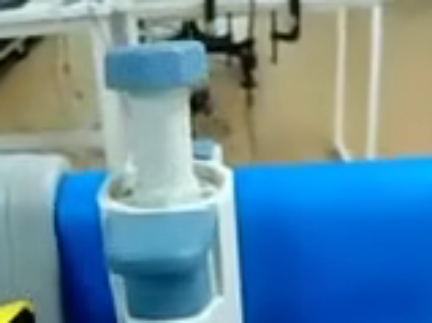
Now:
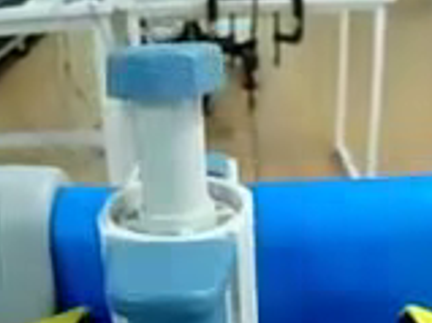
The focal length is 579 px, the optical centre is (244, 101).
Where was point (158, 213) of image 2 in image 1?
[150, 189]
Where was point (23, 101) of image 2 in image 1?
[23, 103]
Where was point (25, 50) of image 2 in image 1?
[25, 52]
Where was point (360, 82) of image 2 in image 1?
[358, 80]
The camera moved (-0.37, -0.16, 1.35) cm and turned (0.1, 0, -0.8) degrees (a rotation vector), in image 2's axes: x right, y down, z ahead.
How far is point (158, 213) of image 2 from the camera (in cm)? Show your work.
Match in image 1: (150, 189)
Lens distortion: small
Without the rotation = (150, 189) rotated by (-0.1, 0, 0.8) degrees = (149, 189)
Parallax in y = 189 - 213 = -24 px
Pixels from centre = 189 - 101 = 88 px
Depth = (focal length * move down - pixels from centre * move ahead) / parallax = (579 * (-0.16) - 88 * 1.35) / (-24) = (-92.64 - 118.8) / (-24) = -211.44 / (-24) = 8.8 cm
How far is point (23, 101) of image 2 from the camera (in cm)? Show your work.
Match in image 1: (23, 103)
Lens distortion: too large to triangulate
Estimated depth ≈ 283.8 cm
